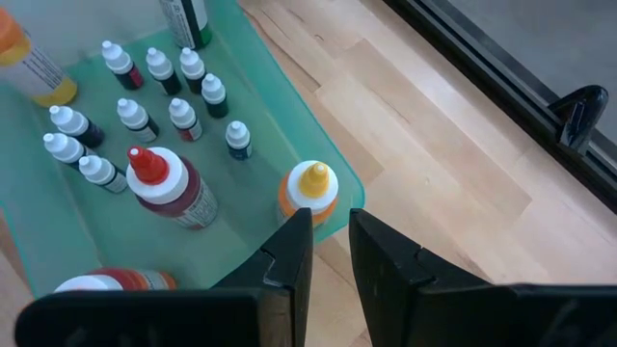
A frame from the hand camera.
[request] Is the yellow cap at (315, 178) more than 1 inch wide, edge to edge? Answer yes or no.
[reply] No
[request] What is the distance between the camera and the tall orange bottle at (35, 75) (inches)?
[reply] 8.7 inches
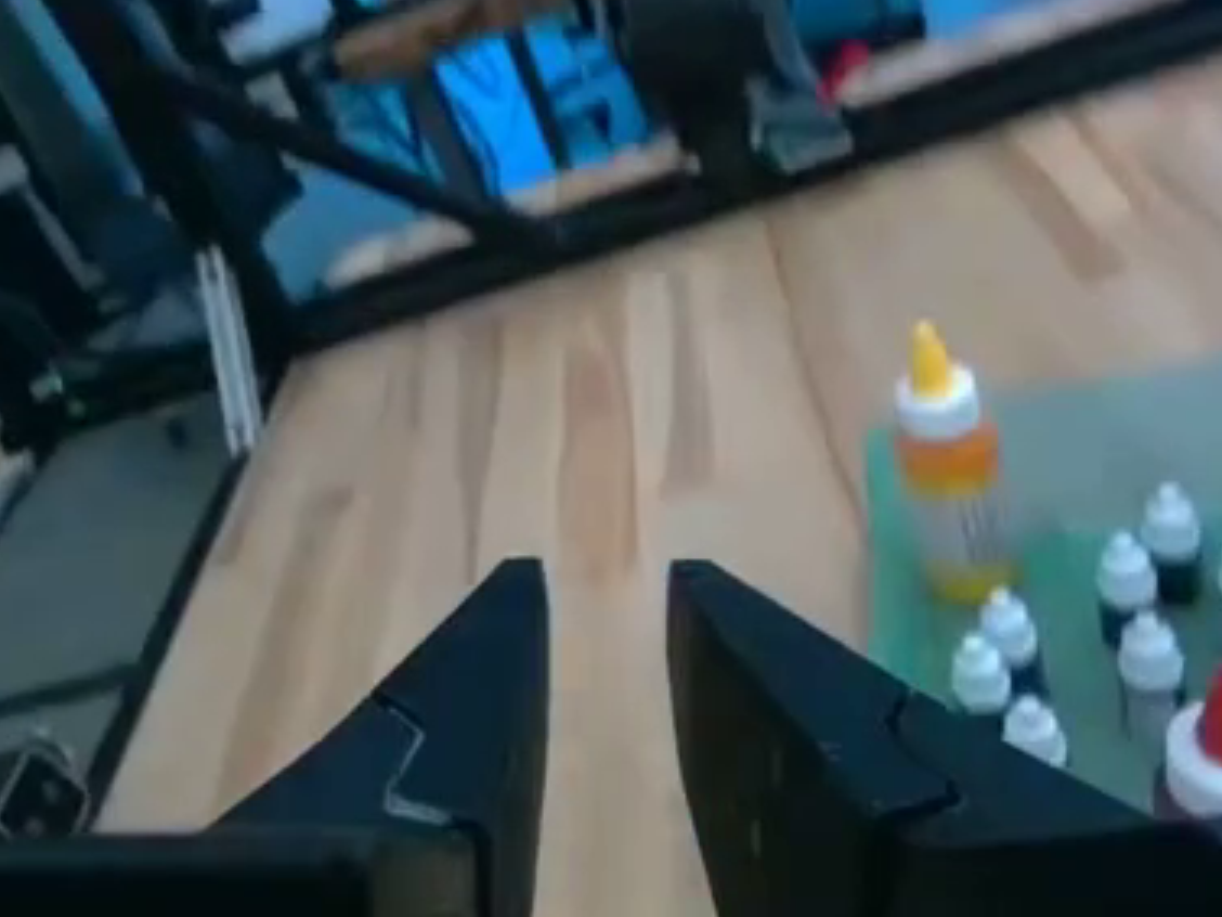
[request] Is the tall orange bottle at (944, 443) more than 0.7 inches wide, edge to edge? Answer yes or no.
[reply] Yes
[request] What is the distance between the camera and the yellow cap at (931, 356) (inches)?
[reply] 14.0 inches
